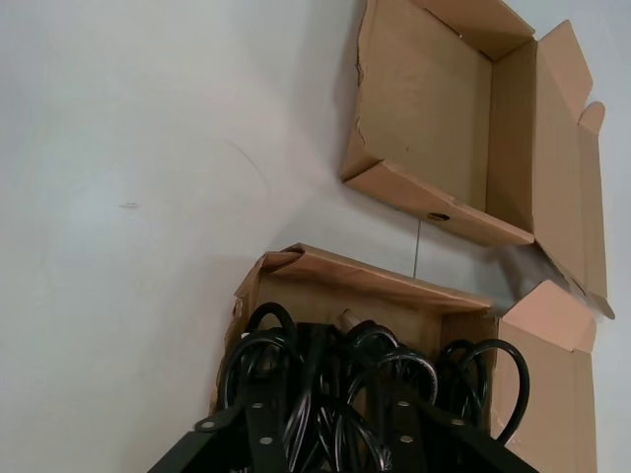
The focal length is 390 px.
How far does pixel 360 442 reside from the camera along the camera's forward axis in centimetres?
22.3

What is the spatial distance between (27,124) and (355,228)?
23.1cm

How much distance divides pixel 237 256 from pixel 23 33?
187mm

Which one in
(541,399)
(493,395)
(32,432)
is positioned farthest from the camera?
(541,399)

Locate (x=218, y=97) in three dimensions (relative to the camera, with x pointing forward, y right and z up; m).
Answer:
(0.284, -0.073, 0.105)

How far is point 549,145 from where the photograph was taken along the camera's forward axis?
40.8 centimetres

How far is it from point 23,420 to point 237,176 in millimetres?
188

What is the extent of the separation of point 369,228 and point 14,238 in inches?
9.50

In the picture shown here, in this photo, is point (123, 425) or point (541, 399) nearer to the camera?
point (123, 425)

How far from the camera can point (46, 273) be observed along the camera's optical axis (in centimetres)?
21.6

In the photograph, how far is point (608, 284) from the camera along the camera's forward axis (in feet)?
1.595

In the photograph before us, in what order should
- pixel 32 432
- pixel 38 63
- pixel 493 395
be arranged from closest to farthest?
pixel 32 432 → pixel 38 63 → pixel 493 395

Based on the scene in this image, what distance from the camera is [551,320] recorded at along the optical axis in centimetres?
34.5

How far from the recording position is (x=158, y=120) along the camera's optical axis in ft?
0.854

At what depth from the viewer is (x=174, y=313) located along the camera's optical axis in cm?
24.4

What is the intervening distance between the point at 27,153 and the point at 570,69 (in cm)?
55.0

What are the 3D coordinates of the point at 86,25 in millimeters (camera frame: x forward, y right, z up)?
(249, -151, 139)

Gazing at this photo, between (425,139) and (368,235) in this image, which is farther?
(425,139)

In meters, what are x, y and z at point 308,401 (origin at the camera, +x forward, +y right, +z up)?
(0.221, -0.005, -0.094)

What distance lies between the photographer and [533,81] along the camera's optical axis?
1.301 ft

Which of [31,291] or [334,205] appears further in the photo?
[334,205]

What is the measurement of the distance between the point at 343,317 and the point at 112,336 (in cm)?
15.5

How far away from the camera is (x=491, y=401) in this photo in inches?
11.18
